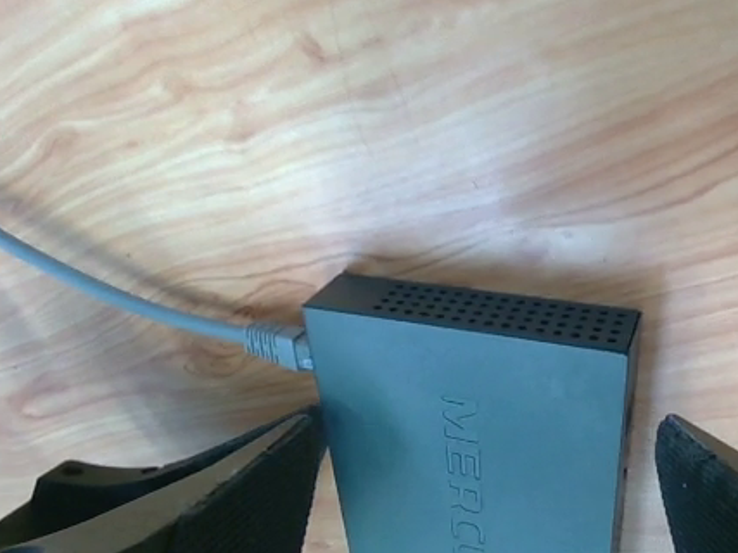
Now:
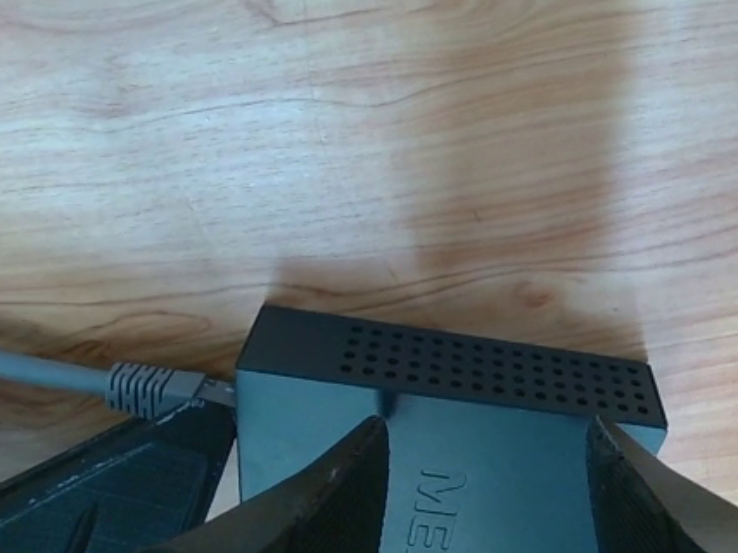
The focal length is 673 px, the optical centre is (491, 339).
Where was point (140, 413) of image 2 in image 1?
[265, 356]
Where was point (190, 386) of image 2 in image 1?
[291, 335]
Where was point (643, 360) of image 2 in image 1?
[638, 308]
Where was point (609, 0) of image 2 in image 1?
out of view
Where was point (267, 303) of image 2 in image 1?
[345, 270]
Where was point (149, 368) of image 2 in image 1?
[272, 323]
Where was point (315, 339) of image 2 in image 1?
[370, 290]
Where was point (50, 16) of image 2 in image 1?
[208, 80]
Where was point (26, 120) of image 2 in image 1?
[201, 149]
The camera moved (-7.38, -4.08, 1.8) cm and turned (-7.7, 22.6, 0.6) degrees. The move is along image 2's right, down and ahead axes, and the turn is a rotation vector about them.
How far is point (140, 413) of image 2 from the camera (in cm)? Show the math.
In image 1: (265, 356)
Lens distortion: small
Without the rotation = (265, 356) rotated by (7.7, -22.6, -0.6) degrees = (-101, 261)
Parallax in x = -101 - 140 = -241 px
Pixels from centre = -101 - 491 = -592 px
Depth = (focal length * move right - pixels from centre * move ahead) / parallax = (673 * (-7.38) - (-592) * 1.8) / (-241) = (-4966.74 - (-1065.6)) / (-241) = -3901.14 / (-241) = 16.2 cm
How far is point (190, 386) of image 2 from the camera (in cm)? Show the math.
In image 1: (291, 335)
Lens distortion: small
Without the rotation = (291, 335) rotated by (7.7, -22.6, -0.6) degrees = (-63, 235)
Parallax in x = -63 - 190 = -253 px
Pixels from centre = -63 - 491 = -554 px
Depth = (focal length * move right - pixels from centre * move ahead) / parallax = (673 * (-7.38) - (-554) * 1.8) / (-253) = (-4966.74 - (-997.2)) / (-253) = -3969.54 / (-253) = 15.7 cm
